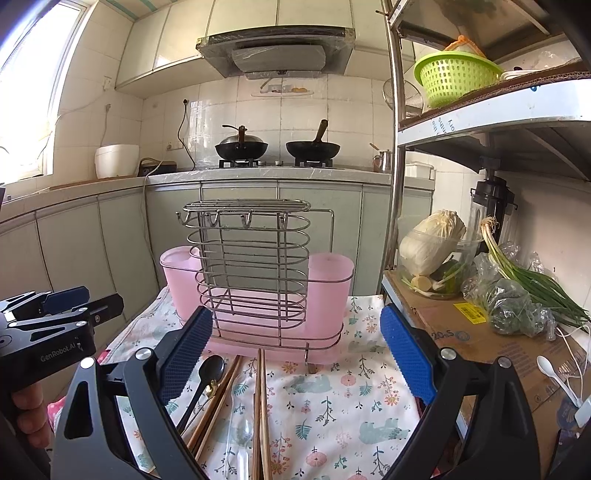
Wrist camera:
Q: Based on the photo, is the pink cup near (331, 270) narrow enough to grip with fingers that open to 3 cm?
A. Yes
B. No
A: B. No
Q: relative to the wooden chopstick near (222, 387), is the pink cup near (331, 270) down or up in the photo
A. up
B. down
A: A. up
Q: To bring the pink cup near (331, 270) to the wooden chopstick near (222, 387), should the robot move it toward the left or the right side of the image?
A. right
B. left
A: B. left
Q: Which side of the image would the wooden chopstick near (222, 387) move toward on its way to the floral cloth near (343, 419), the left or the right?
A. right
B. left
A: A. right
